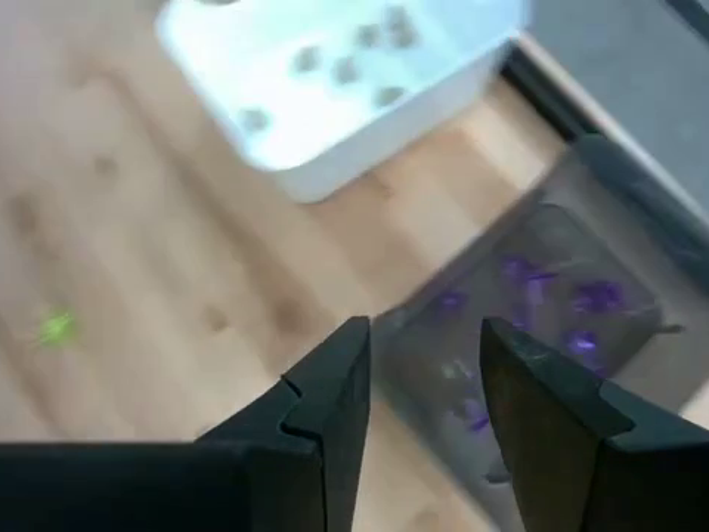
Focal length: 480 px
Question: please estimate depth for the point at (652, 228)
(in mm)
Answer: 281 mm

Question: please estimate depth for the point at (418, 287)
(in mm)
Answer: 331 mm

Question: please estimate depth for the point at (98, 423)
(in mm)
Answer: 324 mm

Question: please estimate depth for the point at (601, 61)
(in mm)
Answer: 1299 mm

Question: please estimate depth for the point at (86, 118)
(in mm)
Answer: 375 mm

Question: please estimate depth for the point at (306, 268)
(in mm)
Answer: 339 mm

